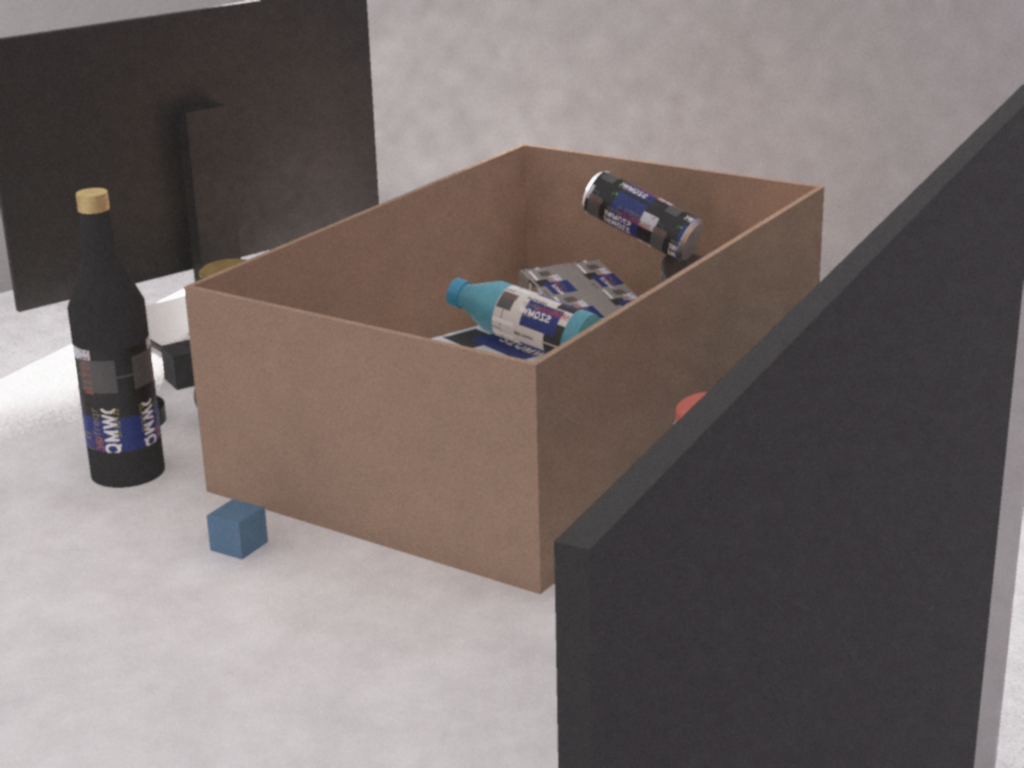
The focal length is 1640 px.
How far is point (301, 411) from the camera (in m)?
1.542
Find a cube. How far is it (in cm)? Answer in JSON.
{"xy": [237, 528], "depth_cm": 151.2}
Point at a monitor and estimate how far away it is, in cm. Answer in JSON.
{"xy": [183, 140], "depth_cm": 199.3}
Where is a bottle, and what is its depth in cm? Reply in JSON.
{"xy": [519, 313], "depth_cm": 165.6}
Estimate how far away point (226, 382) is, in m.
1.586
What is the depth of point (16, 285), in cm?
192.7
